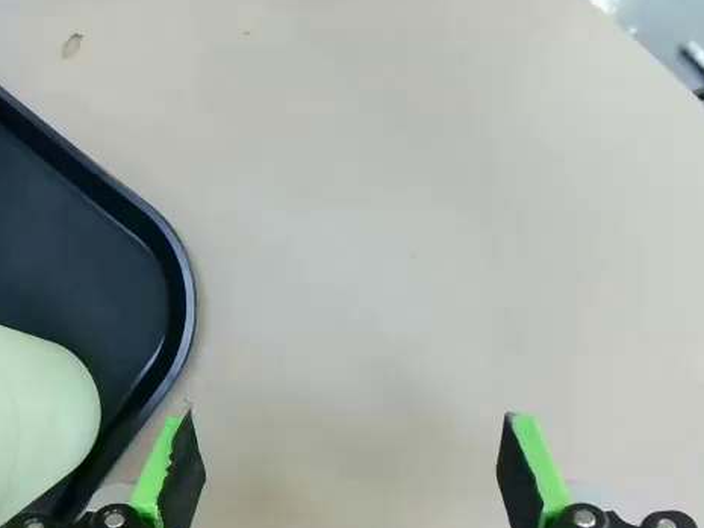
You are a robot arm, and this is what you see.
The image puts the surface at (342, 130) at a depth of 26.9 centimetres.
Measured point to point, the surface at (270, 307) and the surface at (149, 410) are 7.2 centimetres apart.
The camera sees the surface at (644, 460) at a depth of 26.4 centimetres.
Between the surface at (536, 46) and the surface at (270, 307), the one lying at greater depth is the surface at (536, 46).
From the viewpoint of this photo, the surface at (315, 525) is 23.3 centimetres away.
The surface at (644, 460) lies at a distance from the surface at (342, 130) of about 24.3 centimetres.
The camera sees the surface at (149, 410) at a depth of 22.2 centimetres.
